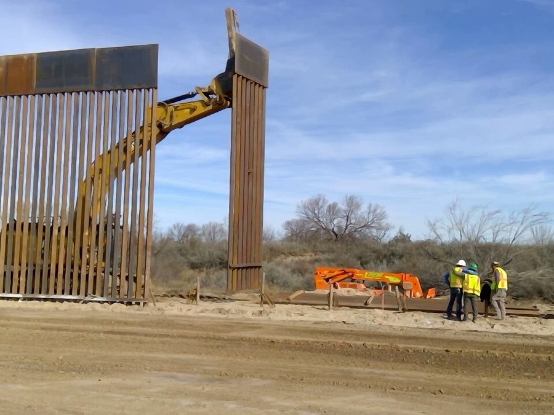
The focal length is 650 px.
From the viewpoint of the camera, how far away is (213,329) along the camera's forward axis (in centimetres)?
1486

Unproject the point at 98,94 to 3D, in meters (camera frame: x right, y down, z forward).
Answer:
(-5.61, -3.57, 20.71)

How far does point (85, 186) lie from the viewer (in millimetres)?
20681

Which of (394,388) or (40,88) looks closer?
(394,388)

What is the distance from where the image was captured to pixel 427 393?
8.76 meters

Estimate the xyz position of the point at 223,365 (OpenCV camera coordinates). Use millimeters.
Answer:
(-865, 2572, 10662)

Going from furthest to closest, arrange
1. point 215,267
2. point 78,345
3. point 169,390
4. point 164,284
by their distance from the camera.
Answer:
point 215,267
point 164,284
point 78,345
point 169,390

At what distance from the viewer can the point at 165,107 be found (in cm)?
2126

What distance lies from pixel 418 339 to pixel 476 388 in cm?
456

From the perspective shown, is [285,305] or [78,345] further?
[285,305]

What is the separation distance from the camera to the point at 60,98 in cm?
2116

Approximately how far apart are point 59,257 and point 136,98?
552cm

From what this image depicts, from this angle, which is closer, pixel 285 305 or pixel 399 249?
pixel 285 305

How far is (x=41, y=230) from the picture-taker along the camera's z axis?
2083 cm

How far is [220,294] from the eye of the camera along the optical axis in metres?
23.5

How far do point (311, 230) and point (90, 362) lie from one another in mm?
50767

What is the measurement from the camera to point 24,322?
52.9 ft

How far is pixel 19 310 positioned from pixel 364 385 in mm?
12821

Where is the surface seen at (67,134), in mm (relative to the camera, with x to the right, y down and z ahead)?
(-6654, -2307, 20893)

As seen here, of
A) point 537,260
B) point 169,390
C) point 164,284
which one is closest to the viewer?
point 169,390

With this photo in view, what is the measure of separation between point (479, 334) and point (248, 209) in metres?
9.03

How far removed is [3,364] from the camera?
34.7ft

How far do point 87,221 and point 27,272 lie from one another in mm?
2649
